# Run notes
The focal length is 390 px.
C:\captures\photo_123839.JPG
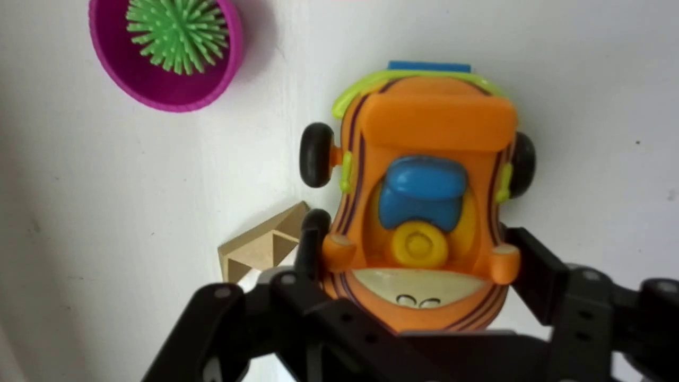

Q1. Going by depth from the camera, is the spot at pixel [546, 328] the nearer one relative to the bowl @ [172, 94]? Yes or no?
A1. no

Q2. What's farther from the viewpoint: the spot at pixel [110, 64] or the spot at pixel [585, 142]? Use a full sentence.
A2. Of the spot at pixel [110, 64] and the spot at pixel [585, 142], the more distant from the viewpoint is the spot at pixel [585, 142].

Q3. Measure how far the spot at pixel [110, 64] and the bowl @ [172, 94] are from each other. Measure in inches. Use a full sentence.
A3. Measured point to point, the spot at pixel [110, 64] and the bowl @ [172, 94] are 1.0 in apart.

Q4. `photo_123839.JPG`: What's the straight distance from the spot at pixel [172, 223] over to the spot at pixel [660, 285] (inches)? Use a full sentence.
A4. The direct distance between the spot at pixel [172, 223] and the spot at pixel [660, 285] works out to 8.8 in.

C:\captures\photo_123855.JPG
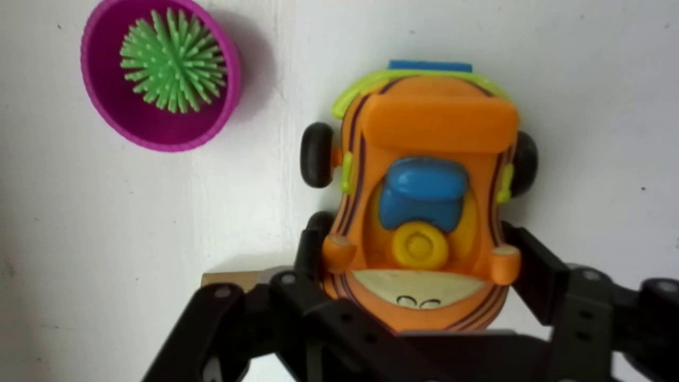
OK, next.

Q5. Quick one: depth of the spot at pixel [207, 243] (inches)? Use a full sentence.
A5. The spot at pixel [207, 243] has a depth from the camera of 8.2 in.

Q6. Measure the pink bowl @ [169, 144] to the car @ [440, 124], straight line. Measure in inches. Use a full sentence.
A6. Measured in 3D, the distance from the pink bowl @ [169, 144] to the car @ [440, 124] is 4.1 in.

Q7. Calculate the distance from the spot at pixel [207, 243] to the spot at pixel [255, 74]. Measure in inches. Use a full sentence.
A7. The distance of the spot at pixel [207, 243] from the spot at pixel [255, 74] is about 3.7 in.

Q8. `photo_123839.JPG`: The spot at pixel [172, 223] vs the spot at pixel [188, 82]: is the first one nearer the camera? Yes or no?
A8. no

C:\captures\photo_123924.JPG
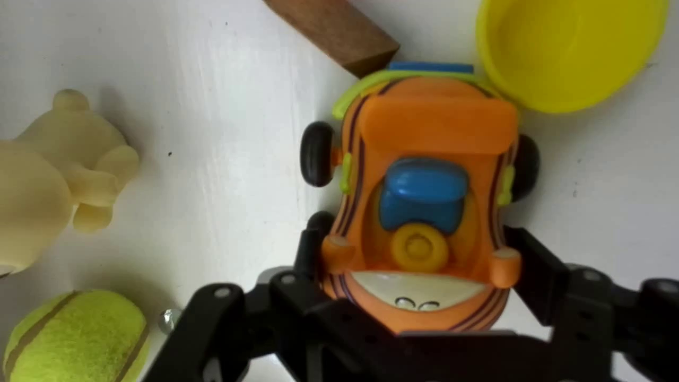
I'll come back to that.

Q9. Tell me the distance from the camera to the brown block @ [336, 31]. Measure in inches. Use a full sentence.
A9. In this image, the depth of the brown block @ [336, 31] is roughly 5.7 in.

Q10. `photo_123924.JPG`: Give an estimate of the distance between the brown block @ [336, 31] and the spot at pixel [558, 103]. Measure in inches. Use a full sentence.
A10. Measured point to point, the brown block @ [336, 31] and the spot at pixel [558, 103] are 3.4 in apart.

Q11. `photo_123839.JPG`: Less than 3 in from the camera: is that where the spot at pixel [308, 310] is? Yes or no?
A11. no

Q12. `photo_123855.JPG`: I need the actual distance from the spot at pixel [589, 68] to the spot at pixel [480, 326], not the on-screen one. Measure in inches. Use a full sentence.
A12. The spot at pixel [589, 68] and the spot at pixel [480, 326] are 4.7 in apart.

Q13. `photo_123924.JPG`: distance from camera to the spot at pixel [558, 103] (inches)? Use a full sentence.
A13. The spot at pixel [558, 103] sits 5.6 in from the camera.

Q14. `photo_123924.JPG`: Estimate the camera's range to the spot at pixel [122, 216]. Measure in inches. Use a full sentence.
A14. The spot at pixel [122, 216] lies at roughly 8.4 in from the camera.

